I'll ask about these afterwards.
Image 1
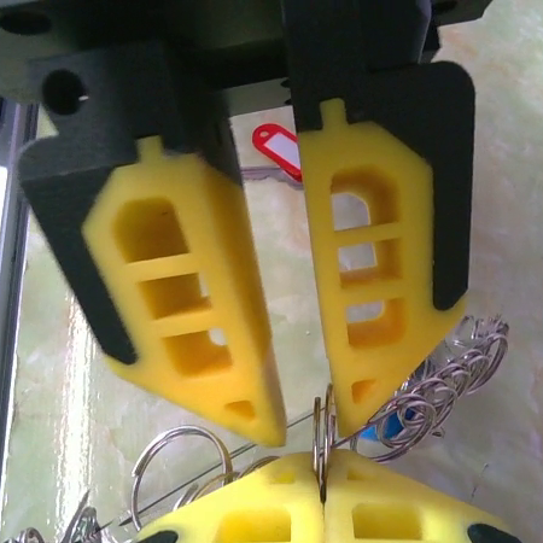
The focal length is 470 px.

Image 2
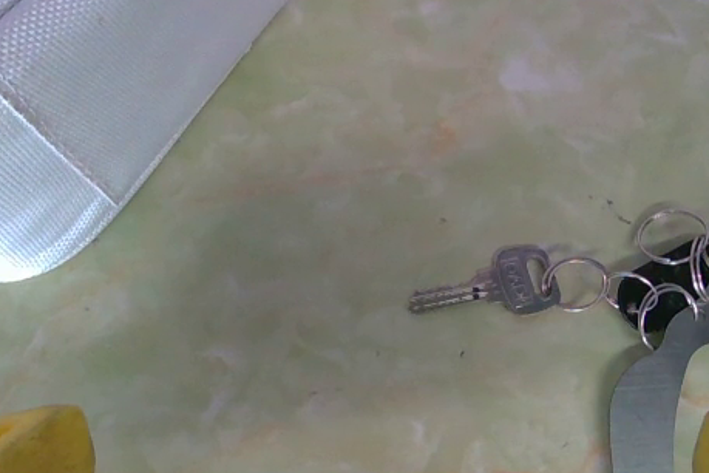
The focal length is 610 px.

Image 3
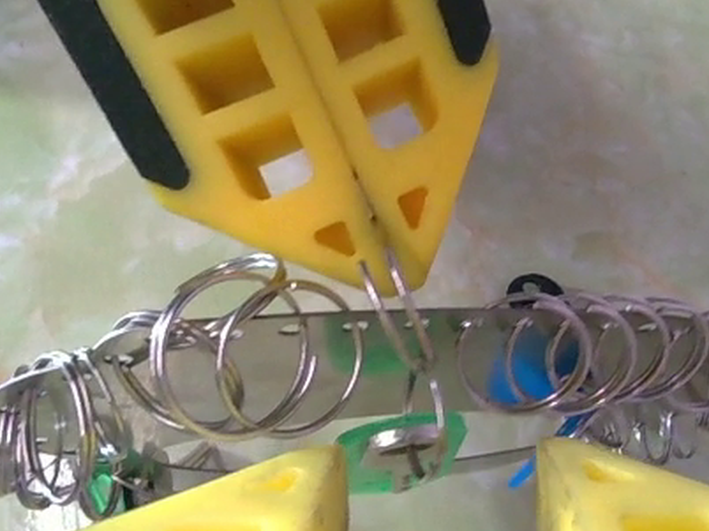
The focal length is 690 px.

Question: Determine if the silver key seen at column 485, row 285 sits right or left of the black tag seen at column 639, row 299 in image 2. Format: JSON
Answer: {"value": "left"}

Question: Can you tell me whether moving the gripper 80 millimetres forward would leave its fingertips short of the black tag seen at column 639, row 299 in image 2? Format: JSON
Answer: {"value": true}

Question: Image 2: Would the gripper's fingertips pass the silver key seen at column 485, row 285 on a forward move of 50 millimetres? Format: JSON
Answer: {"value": false}

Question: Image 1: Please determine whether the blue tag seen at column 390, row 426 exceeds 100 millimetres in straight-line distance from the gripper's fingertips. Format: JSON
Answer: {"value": true}

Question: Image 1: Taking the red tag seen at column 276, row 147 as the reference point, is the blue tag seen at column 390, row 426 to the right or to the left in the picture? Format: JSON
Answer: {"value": "right"}

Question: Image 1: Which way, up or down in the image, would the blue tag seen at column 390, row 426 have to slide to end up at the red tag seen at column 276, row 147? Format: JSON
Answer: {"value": "up"}

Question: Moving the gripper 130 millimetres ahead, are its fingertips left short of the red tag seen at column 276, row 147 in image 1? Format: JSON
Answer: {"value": true}

